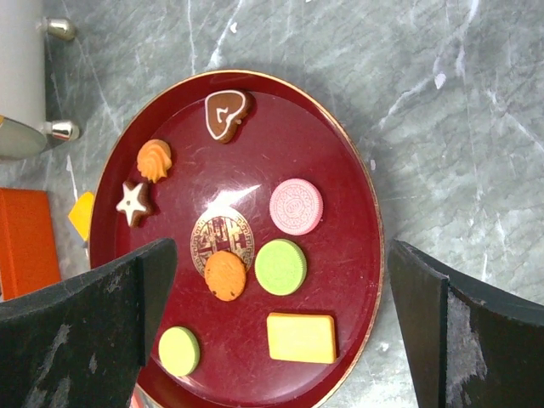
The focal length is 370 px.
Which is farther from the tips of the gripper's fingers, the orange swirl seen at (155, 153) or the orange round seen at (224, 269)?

orange swirl

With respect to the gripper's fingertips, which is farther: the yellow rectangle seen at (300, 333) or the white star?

white star

